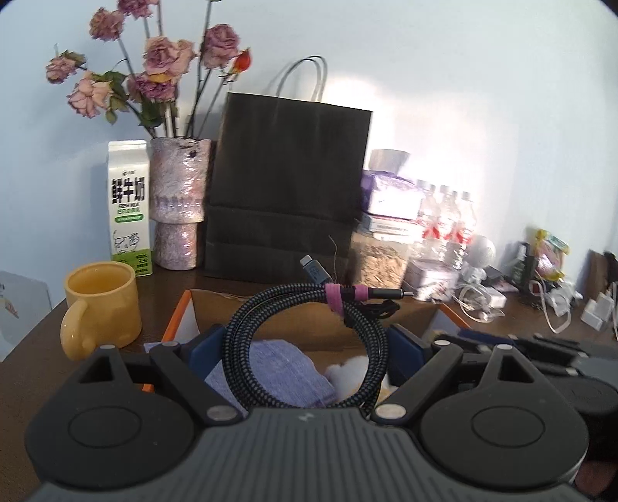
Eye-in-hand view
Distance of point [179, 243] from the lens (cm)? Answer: approx. 48.5 centimetres
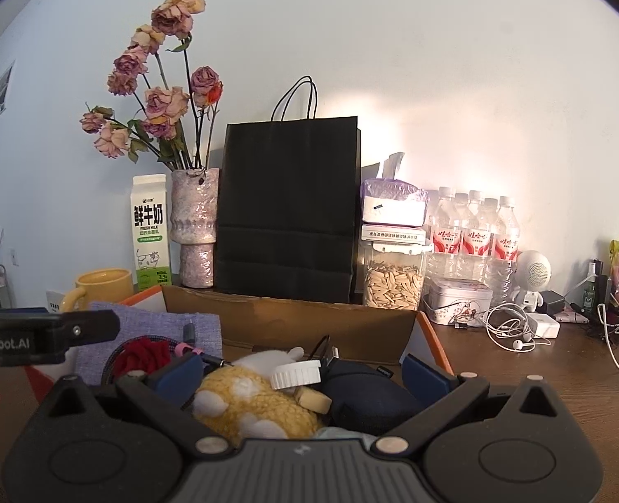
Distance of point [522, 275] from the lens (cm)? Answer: approx. 48.8 centimetres
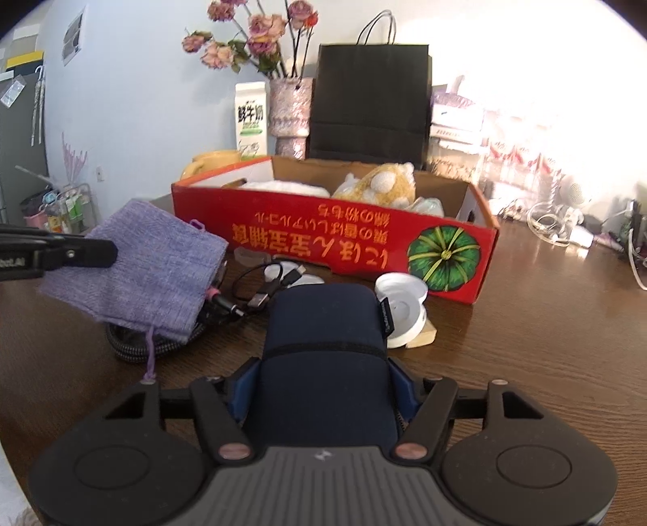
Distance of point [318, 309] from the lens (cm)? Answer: approx. 14.9 centimetres
